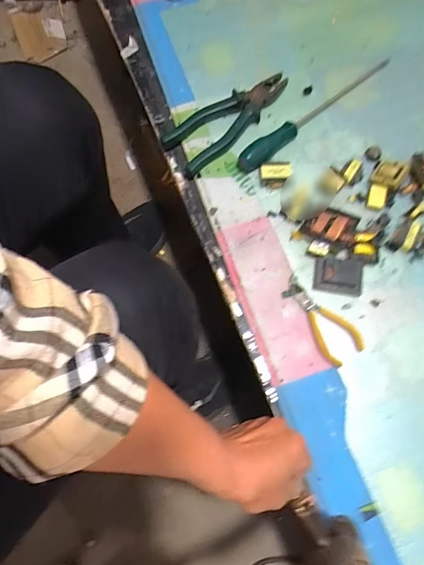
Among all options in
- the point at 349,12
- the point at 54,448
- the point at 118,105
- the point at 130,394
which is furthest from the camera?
the point at 118,105

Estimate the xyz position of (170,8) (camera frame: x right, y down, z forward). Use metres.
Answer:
(-0.065, -0.432, 0.582)

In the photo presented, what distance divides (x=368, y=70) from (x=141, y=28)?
359mm

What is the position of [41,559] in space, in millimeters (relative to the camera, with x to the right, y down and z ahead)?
(-273, 445, 593)

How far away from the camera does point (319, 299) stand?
44.6 centimetres

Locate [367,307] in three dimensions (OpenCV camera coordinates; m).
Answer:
(0.186, 0.030, 0.443)

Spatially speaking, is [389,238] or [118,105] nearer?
[389,238]

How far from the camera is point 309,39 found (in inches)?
22.47

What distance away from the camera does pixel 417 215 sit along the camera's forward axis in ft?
1.530

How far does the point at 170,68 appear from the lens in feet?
1.837

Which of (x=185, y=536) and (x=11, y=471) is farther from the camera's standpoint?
(x=185, y=536)

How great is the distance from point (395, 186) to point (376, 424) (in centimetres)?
29.2

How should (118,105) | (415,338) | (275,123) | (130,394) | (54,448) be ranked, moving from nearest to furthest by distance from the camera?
(54,448) → (130,394) → (415,338) → (275,123) → (118,105)

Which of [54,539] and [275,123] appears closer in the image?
[275,123]

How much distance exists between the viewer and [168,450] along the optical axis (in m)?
0.261

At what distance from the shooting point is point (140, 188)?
839mm

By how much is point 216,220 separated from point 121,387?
306 mm

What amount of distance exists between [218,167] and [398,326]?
1.008ft

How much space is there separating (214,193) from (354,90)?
10.50 inches

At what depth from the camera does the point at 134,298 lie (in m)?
0.294

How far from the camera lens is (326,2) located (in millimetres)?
595

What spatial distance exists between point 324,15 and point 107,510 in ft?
2.889

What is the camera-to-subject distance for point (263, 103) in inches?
20.52
